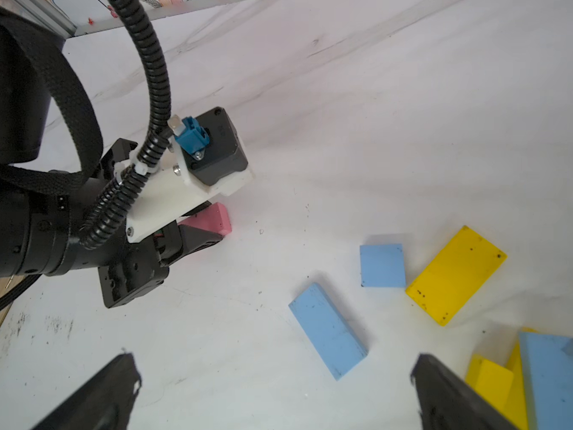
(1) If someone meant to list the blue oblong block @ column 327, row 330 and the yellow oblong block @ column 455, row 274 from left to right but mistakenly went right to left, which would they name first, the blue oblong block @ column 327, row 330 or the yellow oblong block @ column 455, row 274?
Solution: The yellow oblong block
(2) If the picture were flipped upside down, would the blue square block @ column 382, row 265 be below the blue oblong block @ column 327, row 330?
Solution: Yes
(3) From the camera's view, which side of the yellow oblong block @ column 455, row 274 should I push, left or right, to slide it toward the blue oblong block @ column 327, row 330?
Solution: Right
